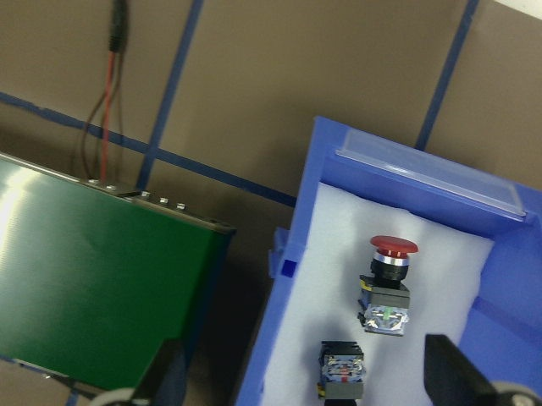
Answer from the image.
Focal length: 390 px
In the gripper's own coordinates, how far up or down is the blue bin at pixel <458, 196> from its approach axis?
up 4.8 cm

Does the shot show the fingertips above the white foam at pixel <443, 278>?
no

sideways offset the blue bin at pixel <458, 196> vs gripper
right 13.3 cm

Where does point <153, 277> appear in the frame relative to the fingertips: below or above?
above

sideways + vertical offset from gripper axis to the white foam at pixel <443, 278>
right 13.9 cm, down 2.9 cm

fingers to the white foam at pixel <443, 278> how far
23.9 cm

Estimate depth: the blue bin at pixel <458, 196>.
31.0 cm

